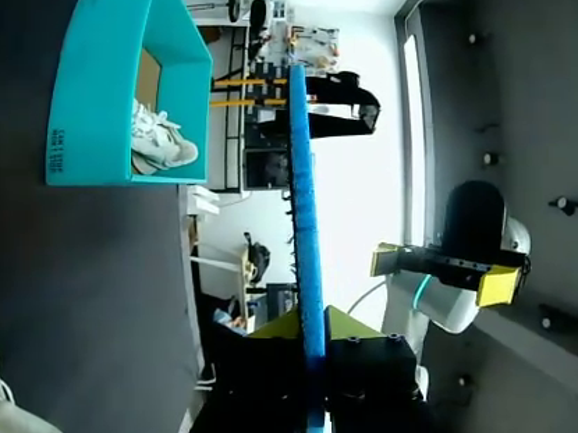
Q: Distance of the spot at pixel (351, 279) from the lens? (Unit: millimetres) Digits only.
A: 3274
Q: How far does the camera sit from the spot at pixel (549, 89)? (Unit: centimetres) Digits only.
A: 158.4
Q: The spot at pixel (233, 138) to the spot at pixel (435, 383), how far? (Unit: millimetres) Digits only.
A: 3957
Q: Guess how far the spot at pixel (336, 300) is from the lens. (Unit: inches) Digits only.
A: 129.5
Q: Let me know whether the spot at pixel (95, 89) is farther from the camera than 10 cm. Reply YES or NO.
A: YES
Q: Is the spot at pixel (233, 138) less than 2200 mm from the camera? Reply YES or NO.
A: NO
